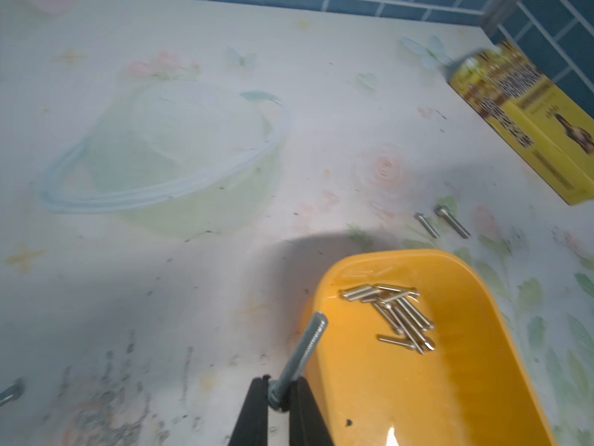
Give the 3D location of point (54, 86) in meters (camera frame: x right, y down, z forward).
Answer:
(-0.249, -0.131, 0.245)

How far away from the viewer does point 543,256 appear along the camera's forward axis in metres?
0.366

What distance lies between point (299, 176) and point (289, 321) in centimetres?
15.0

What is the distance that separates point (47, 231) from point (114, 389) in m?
0.132

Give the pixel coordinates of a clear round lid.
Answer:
[169,155]

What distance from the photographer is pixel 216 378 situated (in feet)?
0.612

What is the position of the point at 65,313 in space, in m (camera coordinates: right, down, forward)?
(-0.176, 0.064, 0.173)

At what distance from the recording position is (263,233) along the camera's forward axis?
0.249 metres

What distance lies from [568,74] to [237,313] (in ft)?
2.484

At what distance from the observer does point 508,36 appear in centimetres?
61.9

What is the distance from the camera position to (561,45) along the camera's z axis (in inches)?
21.81

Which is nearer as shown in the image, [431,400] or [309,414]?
[309,414]

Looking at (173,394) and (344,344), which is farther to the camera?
(344,344)

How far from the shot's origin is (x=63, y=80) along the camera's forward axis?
0.252 metres

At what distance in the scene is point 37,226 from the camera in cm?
19.0

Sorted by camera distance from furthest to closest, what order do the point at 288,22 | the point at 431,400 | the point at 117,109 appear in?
the point at 288,22, the point at 117,109, the point at 431,400

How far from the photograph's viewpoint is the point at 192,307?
20.2cm

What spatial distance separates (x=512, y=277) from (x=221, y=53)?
0.462m
